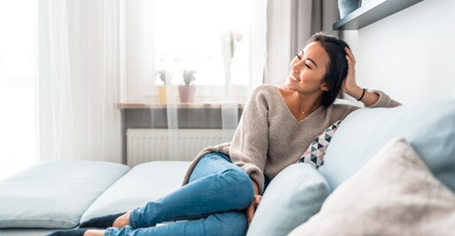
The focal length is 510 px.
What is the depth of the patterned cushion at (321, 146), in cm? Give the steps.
Endpoints: (340, 121), (308, 163)
Actual size ≈ 19.2 cm
Size in pixels = √((340 − 308)² + (163 − 121)²) = 53 px
Depth = focal length × actual size / size in pixels = 510 × 19.2 / 53 = 184.8 cm
